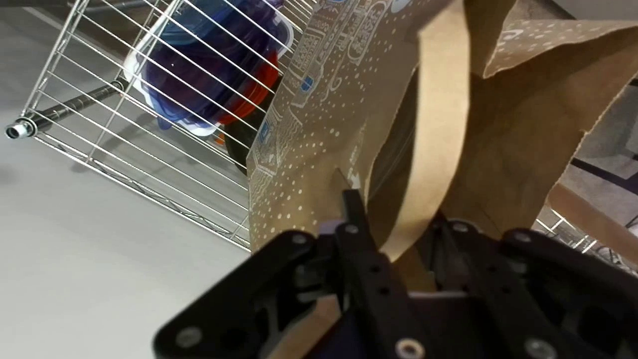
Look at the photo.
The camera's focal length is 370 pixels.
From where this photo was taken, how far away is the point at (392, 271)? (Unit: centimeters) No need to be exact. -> 10 cm
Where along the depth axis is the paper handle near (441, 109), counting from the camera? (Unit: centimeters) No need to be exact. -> 13 cm
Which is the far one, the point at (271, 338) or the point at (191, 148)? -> The point at (191, 148)
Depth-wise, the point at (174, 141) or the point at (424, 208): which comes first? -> The point at (424, 208)
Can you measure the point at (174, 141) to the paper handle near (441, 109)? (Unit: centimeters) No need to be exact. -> 106 cm
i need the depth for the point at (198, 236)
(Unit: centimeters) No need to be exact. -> 76 cm
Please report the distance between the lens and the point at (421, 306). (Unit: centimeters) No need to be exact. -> 9 cm
